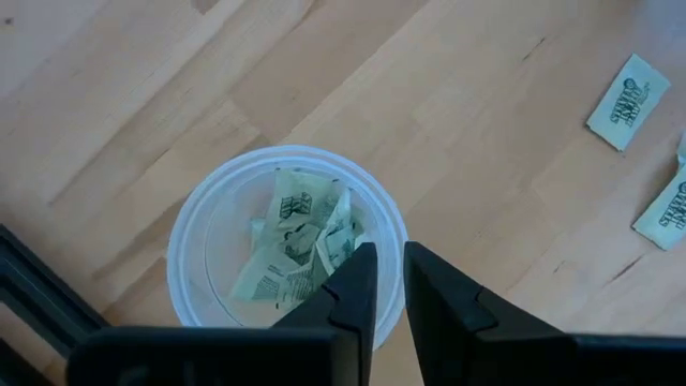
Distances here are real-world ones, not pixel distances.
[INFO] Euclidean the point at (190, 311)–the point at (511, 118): 9.1 in
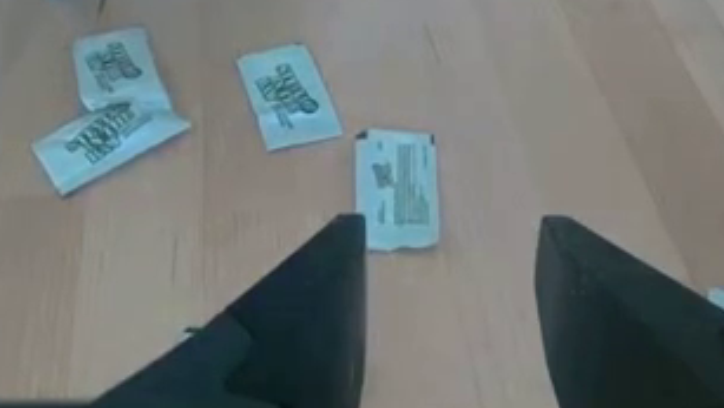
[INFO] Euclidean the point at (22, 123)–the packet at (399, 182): 6.7 in
